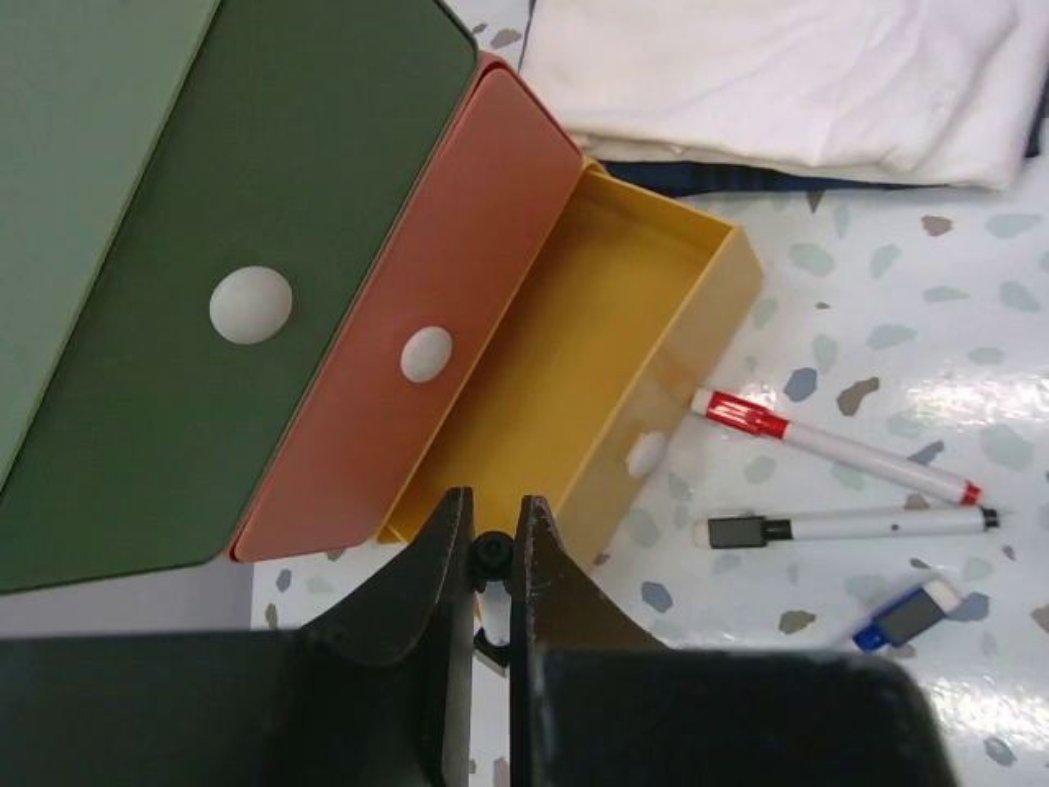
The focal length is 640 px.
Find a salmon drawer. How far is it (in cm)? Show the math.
Location: (489, 197)
Edges: (303, 551), (538, 104)
Size in pixels = √((538 - 303)² + (551 - 104)²) = 505 px
Physical size ≈ 18.2 cm
Distance from the camera = focal length × physical size / size in pixels = 640 × 18.2 / 505 = 23.1 cm
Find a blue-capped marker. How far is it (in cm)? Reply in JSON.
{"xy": [912, 614], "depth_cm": 23.4}
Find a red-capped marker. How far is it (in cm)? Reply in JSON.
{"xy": [715, 405], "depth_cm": 27.9}
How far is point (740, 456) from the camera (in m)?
0.28
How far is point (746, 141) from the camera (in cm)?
26.3
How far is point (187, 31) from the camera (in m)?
0.13
